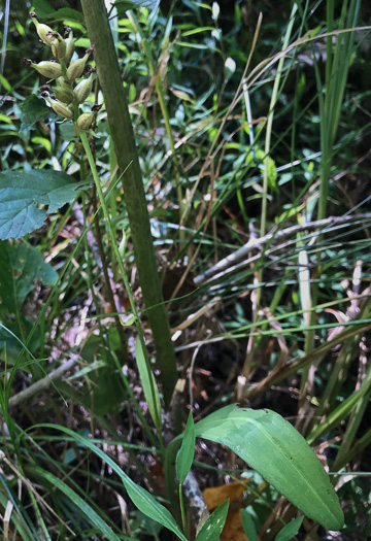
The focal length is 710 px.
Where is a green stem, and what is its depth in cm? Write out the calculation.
Pixel: (119, 261)
Opposite edges: (75, 125), (159, 434)
Apparent size = √((159 - 75)² + (434 - 125)²) = 320 px
Real size ≈ 13.0 cm
Distance = focal length × real size / apparent size = 710 × 13.0 / 320 = 28.8 cm
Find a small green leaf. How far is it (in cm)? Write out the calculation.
Pixel: (148, 384)
Opposite edges: (137, 337), (160, 429)
Apparent size = √((160 - 137)² + (429 - 337)²) = 95 px
Real size ≈ 4.6 cm
Distance = focal length × real size / apparent size = 710 × 4.6 / 95 = 34.4 cm
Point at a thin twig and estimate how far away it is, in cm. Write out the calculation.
Pixel: (42, 382)
Opposite edges: (9, 406), (77, 359)
Apparent size = √((77 - 9)² + (406 - 359)²) = 83 px
Real size ≈ 4.4 cm
Distance = focal length × real size / apparent size = 710 × 4.4 / 83 = 37.6 cm
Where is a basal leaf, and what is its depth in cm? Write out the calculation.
Pixel: (277, 459)
Opposite edges: (220, 409), (343, 518)
Apparent size = √((343 - 220)² + (518 - 409)²) = 164 px
Real size ≈ 6.4 cm
Distance = focal length × real size / apparent size = 710 × 6.4 / 164 = 27.7 cm
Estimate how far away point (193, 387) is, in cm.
47.0
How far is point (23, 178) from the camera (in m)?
0.324
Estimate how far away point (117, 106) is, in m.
0.327
